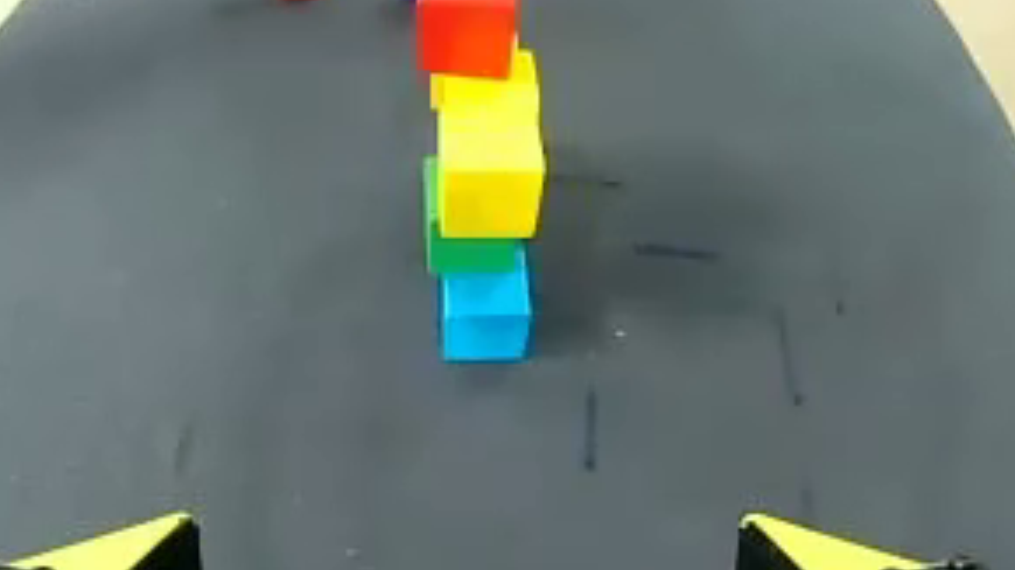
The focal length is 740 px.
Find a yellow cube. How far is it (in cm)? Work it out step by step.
Location: (491, 152)
Edge pixels: (491, 113), (491, 236)
Size in pixels = 236 - 113 = 123 px
True size ≈ 3.7 cm
Depth = focal length * true size / size in pixels = 740 * 3.7 / 123 = 22.3 cm
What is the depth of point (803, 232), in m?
0.325
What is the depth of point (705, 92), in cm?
38.2
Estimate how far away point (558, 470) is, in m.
0.249
